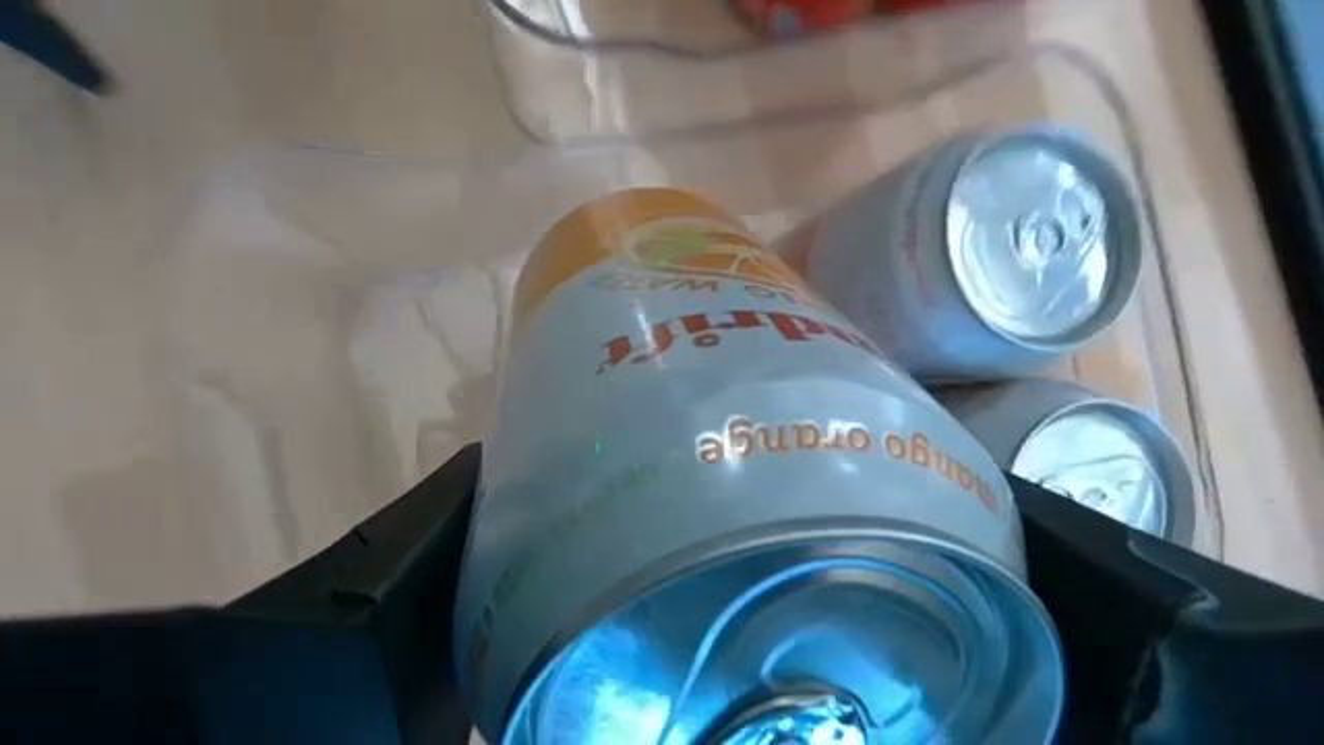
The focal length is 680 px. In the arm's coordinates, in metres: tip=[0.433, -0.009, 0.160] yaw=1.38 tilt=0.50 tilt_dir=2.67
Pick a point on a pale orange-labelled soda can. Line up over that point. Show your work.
Pale orange-labelled soda can: at (747, 477)
Going straight down, the gripper lands at: (726, 487)
Error right in the picture ≈ -0.010 m (as if seen from straight overhead; perspective puts the point's pixel right of the landing spot)
Error up in the picture ≈ 0.004 m
Picture right, in the arm's axes = (cos(yaw), sin(yaw)) = (cos(1.38), sin(1.38)) = (0.190, 0.982)
Picture up, in the arm's axes = (-sin(yaw), cos(yaw)) = (-0.982, 0.190)
Move = error right · picture right + error up · picture up = -0.010 · (0.190, 0.982) + 0.004 · (-0.982, 0.190) = (-0.006, -0.009) m
Goal = tip + move = (0.433, -0.009) + (-0.006, -0.009) = (0.427, -0.018) m
Distance to move = √((-0.006)² + (-0.009)²) = 0.011 m
Lined up before moving (within 0.02 m)? 0.011 < 0.02, so yes
